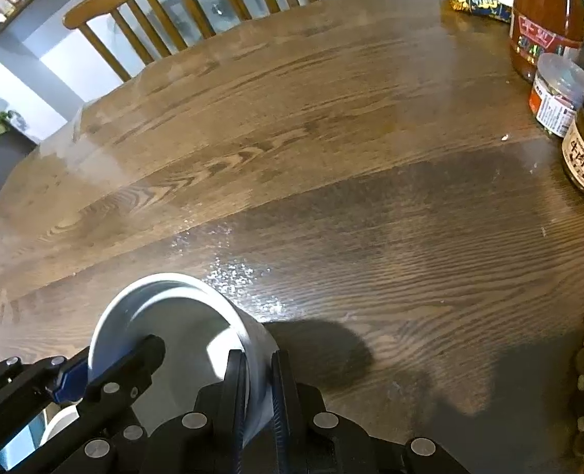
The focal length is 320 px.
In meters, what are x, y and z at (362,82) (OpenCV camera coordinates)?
(0.066, -0.141, 0.260)

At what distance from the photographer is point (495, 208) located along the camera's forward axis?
181mm

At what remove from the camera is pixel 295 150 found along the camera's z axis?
0.243 m

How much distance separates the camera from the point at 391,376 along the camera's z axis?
15.6cm

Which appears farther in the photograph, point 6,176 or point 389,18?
point 6,176

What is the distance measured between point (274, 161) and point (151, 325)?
15.8cm

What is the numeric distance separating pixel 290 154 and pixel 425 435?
0.213 meters

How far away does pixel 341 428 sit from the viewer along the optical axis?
0.231ft

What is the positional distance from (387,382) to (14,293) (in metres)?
0.429

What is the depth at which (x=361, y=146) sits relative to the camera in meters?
0.229

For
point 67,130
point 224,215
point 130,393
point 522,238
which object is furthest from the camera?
point 67,130

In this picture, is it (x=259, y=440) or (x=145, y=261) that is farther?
(x=145, y=261)

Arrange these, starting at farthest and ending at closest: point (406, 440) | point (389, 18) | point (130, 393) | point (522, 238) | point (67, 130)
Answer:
point (67, 130) > point (389, 18) > point (522, 238) > point (406, 440) > point (130, 393)

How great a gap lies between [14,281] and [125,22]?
3.005ft

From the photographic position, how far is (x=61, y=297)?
0.830ft

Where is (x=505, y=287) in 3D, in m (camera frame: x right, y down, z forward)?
(0.129, 0.025, 0.159)

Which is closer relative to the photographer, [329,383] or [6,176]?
[329,383]

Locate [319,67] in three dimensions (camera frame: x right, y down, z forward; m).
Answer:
(0.031, -0.170, 0.285)

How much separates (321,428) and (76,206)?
1.174ft

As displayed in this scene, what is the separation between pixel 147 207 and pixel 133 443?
23.6 centimetres

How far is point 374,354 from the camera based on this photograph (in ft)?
0.539

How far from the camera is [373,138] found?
0.229 meters

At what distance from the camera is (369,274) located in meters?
0.186
